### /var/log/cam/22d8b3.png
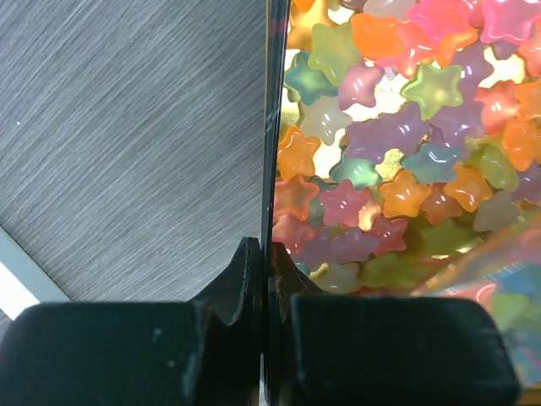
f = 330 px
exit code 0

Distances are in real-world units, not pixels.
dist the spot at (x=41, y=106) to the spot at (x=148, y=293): 138mm
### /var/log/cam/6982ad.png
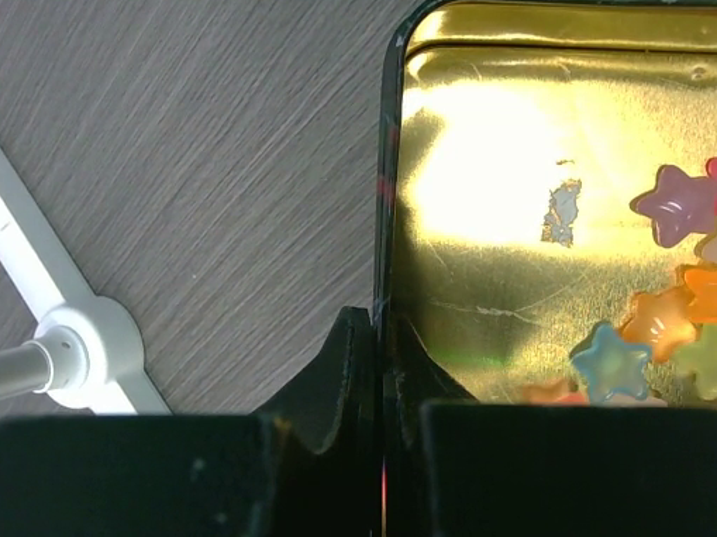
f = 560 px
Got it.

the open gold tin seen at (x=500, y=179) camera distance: 155mm
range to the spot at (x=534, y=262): 157mm
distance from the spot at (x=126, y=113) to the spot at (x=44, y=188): 83mm
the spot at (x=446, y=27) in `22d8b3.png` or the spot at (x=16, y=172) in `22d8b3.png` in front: the spot at (x=446, y=27) in `22d8b3.png`
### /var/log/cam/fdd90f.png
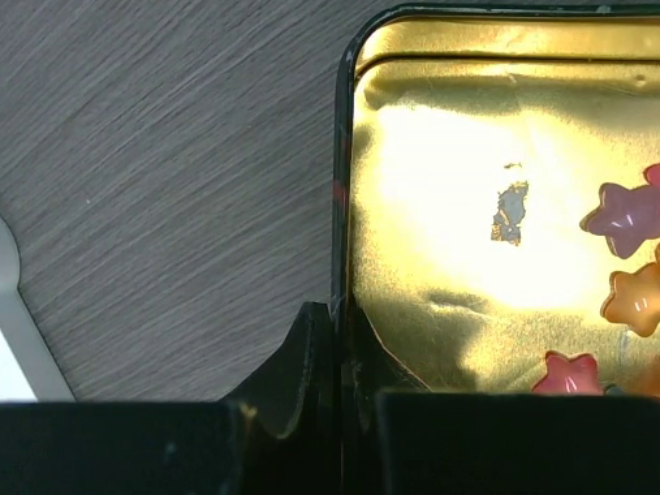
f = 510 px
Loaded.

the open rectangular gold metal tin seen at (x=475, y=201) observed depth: 152mm
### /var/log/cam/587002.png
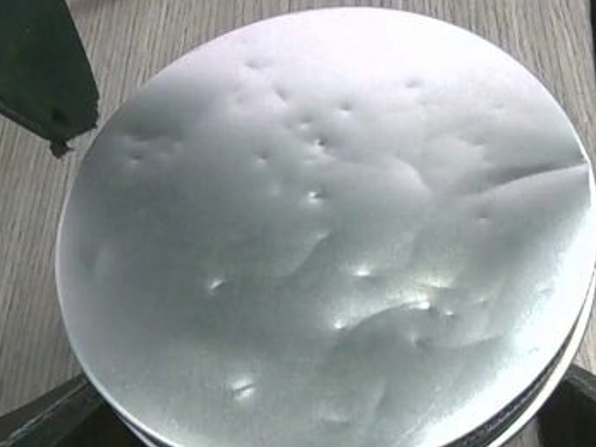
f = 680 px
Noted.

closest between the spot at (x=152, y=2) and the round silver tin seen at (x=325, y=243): the round silver tin seen at (x=325, y=243)
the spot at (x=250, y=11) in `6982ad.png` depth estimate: 250mm
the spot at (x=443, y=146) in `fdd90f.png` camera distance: 151mm
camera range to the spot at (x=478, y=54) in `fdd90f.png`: 144mm
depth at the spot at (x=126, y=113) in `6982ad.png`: 297mm
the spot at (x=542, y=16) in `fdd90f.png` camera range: 134mm
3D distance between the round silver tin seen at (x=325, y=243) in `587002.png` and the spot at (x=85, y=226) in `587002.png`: 38mm
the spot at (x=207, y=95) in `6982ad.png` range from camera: 269mm
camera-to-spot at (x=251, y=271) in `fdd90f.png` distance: 223mm
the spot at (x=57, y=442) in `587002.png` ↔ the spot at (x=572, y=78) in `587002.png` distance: 164mm
